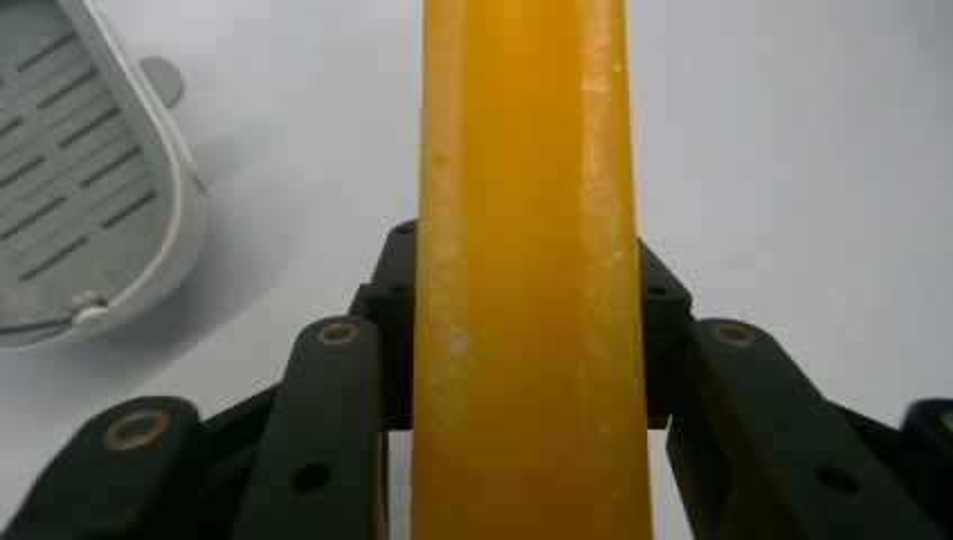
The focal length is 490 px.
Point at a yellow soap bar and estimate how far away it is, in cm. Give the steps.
Location: (531, 460)
Endpoints: (419, 270), (637, 270)
Size in the image = 637 - 419 = 218 px
Actual size ~ 3.4 cm
Distance from the camera = focal length * actual size / size in the image = 490 * 3.4 / 218 = 7.6 cm
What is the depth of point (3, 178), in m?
0.162
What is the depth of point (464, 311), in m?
0.074
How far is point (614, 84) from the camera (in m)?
0.080
